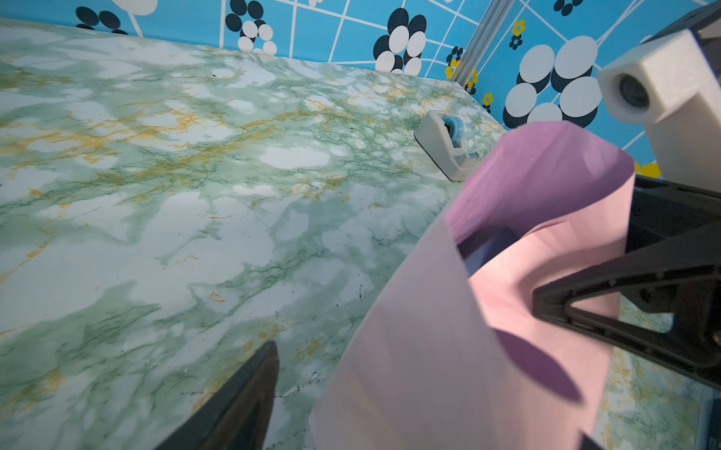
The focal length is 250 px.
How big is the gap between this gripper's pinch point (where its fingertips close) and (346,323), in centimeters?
13.2

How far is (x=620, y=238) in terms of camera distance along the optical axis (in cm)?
12.5

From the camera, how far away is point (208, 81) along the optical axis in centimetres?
34.2

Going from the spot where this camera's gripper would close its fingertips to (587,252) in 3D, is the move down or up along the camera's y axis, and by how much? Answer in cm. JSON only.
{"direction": "up", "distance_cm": 3.0}

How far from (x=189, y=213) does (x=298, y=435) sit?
0.187 m

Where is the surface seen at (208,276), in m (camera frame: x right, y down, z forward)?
(-0.134, 0.050, 0.200)

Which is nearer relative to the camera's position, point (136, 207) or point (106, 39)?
point (136, 207)

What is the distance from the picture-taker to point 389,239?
0.291 metres

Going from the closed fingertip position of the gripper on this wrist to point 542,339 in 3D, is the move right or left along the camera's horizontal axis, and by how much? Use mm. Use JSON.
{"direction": "right", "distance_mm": 84}

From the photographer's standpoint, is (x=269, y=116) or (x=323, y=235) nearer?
(x=323, y=235)

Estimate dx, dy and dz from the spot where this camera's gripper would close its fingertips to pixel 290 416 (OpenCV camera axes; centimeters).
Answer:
(-5.6, 7.9, 7.4)

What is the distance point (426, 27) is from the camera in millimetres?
610

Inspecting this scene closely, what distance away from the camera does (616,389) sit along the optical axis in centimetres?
27.6

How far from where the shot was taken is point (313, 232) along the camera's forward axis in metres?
0.259

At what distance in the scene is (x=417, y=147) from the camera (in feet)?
1.416

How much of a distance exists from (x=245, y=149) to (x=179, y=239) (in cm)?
12.3

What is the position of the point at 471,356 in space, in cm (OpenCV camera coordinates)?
(2.9, 4.2, 7.7)

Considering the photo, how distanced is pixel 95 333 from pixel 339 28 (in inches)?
21.79

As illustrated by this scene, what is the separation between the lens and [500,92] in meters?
0.690

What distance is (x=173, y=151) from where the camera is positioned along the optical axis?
0.843ft

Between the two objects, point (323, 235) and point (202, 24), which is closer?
point (323, 235)

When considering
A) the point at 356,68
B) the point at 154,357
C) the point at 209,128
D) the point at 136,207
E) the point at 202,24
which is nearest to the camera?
the point at 154,357

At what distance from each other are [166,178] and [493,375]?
292mm

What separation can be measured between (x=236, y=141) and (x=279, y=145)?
0.154 feet

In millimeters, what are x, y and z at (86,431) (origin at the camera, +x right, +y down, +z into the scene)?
(-155, 111, 136)

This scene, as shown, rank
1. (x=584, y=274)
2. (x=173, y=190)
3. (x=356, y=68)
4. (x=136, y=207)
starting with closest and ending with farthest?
(x=584, y=274), (x=136, y=207), (x=173, y=190), (x=356, y=68)

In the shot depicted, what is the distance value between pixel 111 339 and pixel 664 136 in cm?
35.1
